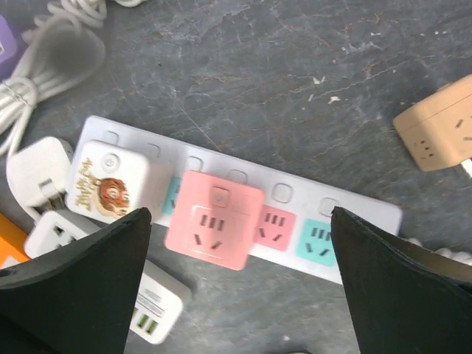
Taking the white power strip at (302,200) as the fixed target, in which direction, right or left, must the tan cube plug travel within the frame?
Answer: left
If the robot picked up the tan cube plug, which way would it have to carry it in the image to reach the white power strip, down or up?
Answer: down
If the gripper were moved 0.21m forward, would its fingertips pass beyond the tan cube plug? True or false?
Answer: true
